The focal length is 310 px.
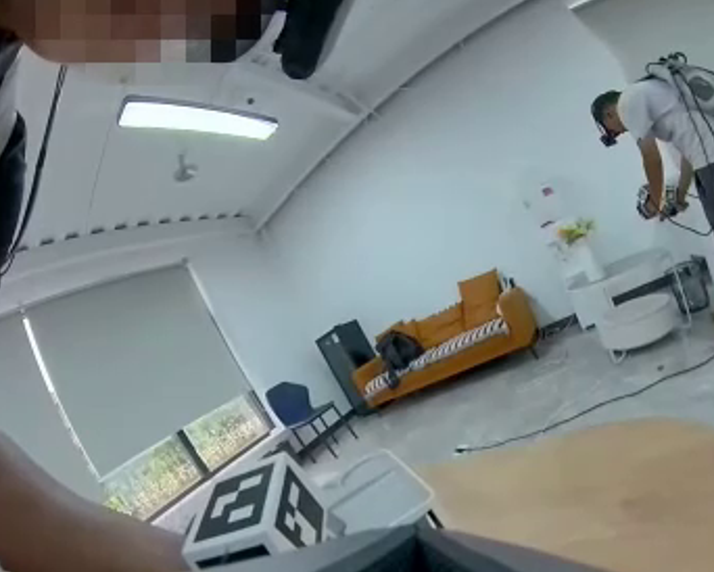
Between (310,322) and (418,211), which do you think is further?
(310,322)

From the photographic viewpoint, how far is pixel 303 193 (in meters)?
3.86

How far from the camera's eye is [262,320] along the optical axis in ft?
12.35

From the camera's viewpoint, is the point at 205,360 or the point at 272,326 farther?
the point at 272,326

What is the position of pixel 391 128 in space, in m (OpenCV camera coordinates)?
(0.289, -1.570, 3.111)

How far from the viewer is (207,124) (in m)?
2.10

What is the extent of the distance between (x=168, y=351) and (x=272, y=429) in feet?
4.47

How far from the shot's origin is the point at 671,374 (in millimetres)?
878

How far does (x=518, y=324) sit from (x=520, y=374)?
0.45 m

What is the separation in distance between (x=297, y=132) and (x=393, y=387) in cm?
271.8

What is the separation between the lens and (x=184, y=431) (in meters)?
2.73

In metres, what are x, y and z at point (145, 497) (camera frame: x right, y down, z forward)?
(-2.013, 1.701, 2.210)

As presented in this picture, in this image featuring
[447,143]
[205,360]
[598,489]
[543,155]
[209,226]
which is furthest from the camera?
[209,226]

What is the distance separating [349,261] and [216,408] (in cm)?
210.1

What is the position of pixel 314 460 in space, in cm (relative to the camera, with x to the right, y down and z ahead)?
(-49.4, 170.5, 284.5)

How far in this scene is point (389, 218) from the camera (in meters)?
3.27

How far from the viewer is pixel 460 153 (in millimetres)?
2761

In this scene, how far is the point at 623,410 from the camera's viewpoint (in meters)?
0.90

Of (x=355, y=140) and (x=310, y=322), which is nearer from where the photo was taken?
(x=355, y=140)

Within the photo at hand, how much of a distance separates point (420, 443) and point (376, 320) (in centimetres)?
186.0

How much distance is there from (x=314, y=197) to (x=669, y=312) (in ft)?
11.56

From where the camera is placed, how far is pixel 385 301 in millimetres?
3458

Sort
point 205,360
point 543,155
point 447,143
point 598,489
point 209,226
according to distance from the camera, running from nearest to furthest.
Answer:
point 598,489, point 543,155, point 447,143, point 205,360, point 209,226
